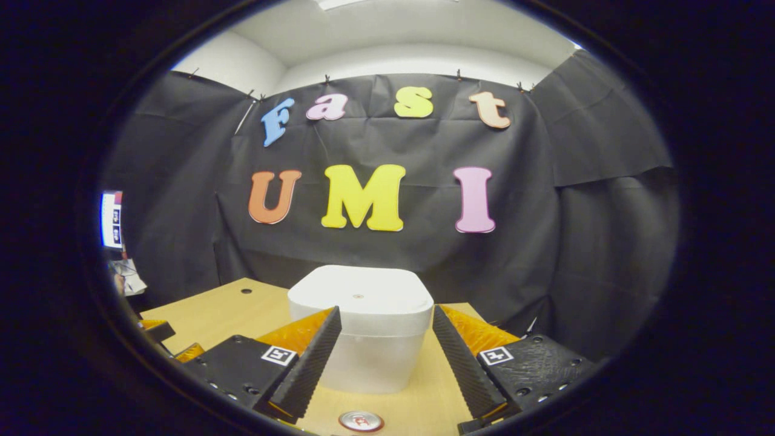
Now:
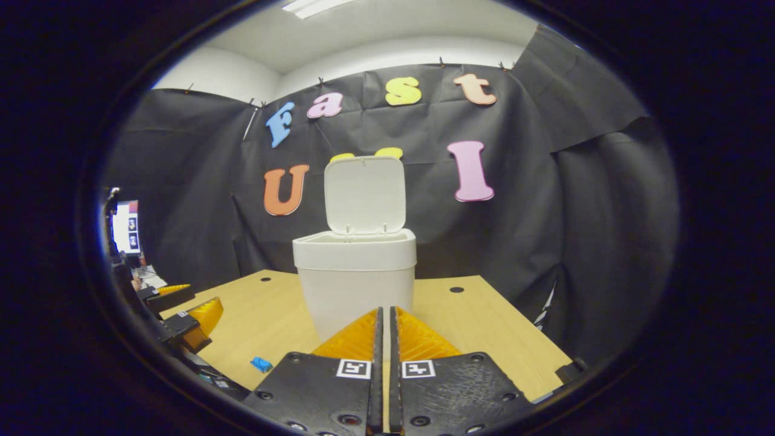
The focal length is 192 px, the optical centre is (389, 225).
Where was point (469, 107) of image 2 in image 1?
[481, 129]
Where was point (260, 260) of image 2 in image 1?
[240, 267]
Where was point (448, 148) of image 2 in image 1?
[454, 172]
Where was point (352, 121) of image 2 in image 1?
[354, 129]
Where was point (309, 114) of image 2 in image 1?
[308, 114]
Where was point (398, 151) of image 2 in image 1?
[401, 170]
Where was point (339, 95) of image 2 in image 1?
[344, 98]
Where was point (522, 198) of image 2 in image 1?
[520, 231]
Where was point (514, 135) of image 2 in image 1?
[522, 165]
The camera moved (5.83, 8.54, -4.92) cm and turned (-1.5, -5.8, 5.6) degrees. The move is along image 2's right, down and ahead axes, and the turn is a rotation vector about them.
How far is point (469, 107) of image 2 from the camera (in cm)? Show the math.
Same point in image 1: (481, 129)
Lens distortion: too large to triangulate
Depth by eye ~ 70.8 cm
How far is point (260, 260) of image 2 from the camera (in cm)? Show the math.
Same point in image 1: (240, 267)
Lens distortion: too large to triangulate
Depth by eye ~ 92.5 cm
